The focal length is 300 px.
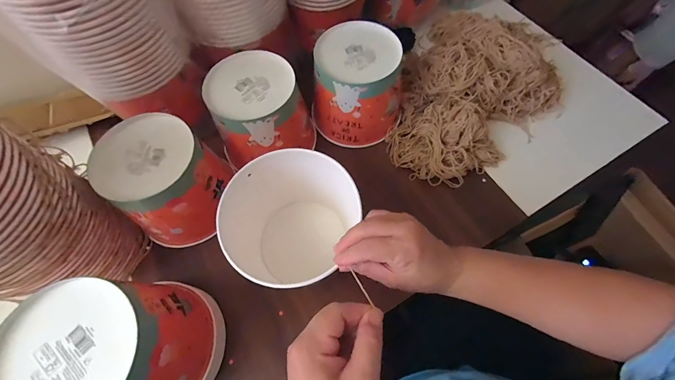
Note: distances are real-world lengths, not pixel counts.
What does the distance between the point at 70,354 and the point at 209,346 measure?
0.453ft

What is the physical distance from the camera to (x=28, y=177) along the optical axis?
0.315 meters

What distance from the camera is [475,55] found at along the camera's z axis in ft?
1.674

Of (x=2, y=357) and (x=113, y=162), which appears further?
(x=113, y=162)

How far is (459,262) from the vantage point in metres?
0.317

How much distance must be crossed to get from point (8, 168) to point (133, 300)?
0.600ft

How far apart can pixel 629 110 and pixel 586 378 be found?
51.9cm

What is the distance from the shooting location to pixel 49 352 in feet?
0.887

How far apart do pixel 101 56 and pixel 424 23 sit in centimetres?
58.1

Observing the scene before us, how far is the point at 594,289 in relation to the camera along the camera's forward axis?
0.286m

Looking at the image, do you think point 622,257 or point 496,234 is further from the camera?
point 622,257

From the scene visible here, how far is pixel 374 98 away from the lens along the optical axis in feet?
1.488

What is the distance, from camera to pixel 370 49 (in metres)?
0.459

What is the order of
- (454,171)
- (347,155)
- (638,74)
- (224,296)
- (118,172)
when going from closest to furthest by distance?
(118,172) → (224,296) → (454,171) → (347,155) → (638,74)

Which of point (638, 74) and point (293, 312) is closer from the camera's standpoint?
point (293, 312)

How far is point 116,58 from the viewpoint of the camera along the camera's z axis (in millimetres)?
377

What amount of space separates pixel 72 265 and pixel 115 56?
0.260 metres

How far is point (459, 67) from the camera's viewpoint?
506 mm

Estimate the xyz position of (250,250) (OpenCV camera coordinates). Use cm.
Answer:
(-12.8, 8.9, 44.8)

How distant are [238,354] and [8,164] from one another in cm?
32.8

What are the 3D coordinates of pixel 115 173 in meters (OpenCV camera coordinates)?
(-0.276, -0.020, 0.379)

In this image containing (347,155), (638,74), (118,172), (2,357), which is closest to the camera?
(2,357)

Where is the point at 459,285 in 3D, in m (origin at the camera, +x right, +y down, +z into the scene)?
(0.125, 0.099, 0.314)
